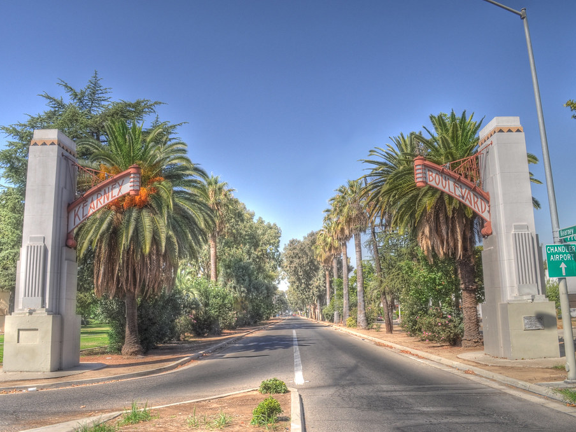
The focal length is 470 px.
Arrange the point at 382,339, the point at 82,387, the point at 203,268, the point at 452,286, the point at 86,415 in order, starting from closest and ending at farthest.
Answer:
the point at 86,415, the point at 82,387, the point at 452,286, the point at 382,339, the point at 203,268

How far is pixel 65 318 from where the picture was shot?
16.3 meters

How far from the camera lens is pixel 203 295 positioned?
3516 cm

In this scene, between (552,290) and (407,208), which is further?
(552,290)

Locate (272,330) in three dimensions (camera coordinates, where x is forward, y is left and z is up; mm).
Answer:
(48042, 1547, -11659)

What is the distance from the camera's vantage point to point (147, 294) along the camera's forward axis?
810 inches

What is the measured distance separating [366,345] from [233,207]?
2550 cm

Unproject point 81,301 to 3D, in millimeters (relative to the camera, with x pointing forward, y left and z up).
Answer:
(40924, 17826, -7430)

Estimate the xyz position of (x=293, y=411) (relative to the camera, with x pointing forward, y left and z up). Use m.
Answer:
(7.90, -0.09, -3.27)

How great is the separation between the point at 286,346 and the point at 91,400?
15299 mm

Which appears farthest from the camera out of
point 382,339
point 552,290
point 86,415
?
point 552,290

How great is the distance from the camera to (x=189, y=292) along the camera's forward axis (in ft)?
110

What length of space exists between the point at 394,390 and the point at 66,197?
44.1 ft

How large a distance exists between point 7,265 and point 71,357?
19.0 metres

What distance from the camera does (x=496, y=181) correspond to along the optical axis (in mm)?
16673

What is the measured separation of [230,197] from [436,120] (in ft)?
95.4

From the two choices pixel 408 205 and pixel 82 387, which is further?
pixel 408 205

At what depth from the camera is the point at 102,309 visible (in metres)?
22.4

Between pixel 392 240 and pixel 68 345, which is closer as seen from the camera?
pixel 68 345

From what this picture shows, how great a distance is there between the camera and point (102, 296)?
884 inches

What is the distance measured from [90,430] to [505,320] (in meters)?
13.5

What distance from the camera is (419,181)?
17111mm

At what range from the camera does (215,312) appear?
34972mm
